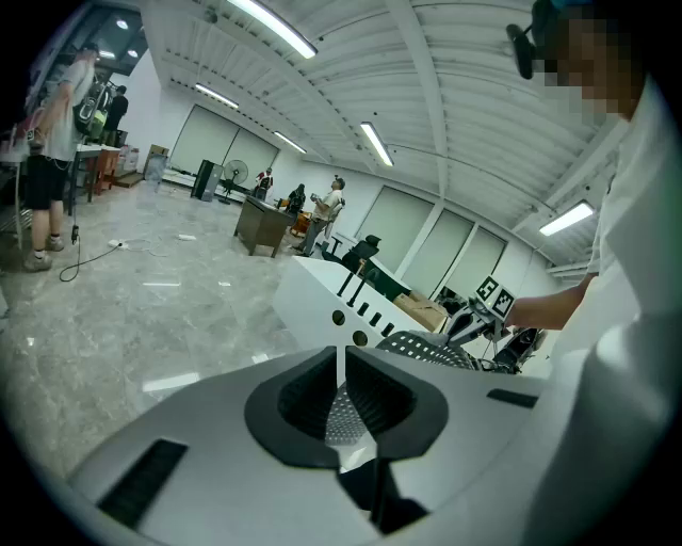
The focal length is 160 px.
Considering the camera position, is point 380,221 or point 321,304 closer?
point 321,304

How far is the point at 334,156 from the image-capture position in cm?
470.2

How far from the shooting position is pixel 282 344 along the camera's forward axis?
1150 mm

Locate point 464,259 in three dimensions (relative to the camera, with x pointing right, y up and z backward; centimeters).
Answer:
(267.7, 21.0, -301.0)

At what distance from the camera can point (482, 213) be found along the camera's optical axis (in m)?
2.651

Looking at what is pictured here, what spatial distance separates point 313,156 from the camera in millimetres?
5176

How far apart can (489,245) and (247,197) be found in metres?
4.811

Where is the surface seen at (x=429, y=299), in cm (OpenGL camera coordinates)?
(201.0, -67.9, -334.7)

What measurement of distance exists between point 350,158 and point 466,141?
357.4 centimetres

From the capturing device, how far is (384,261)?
4004 millimetres

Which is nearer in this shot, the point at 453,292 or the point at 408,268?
the point at 453,292

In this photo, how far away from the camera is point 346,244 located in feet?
13.781

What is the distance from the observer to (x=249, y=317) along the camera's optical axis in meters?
1.212

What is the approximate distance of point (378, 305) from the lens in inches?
52.80

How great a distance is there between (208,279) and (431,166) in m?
3.999

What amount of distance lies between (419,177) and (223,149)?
242.93 inches

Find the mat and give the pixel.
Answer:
(421, 349)

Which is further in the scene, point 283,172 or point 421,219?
point 283,172
